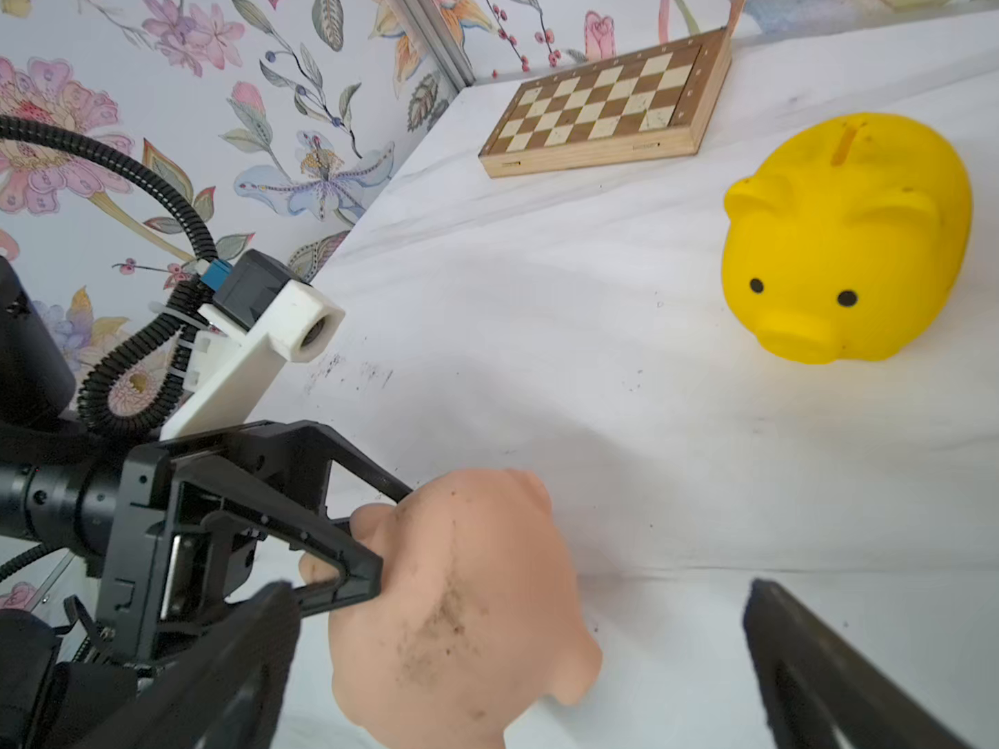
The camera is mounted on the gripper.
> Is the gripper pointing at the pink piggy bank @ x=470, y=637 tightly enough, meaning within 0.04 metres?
no
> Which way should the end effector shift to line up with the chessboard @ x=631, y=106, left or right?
right
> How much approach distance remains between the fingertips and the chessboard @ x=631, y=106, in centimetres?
42 centimetres
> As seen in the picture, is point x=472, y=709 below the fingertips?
yes
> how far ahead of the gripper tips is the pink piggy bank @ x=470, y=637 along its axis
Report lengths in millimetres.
47 millimetres
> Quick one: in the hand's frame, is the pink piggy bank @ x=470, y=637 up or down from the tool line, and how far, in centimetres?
down 8 centimetres
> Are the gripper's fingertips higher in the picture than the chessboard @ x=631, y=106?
no
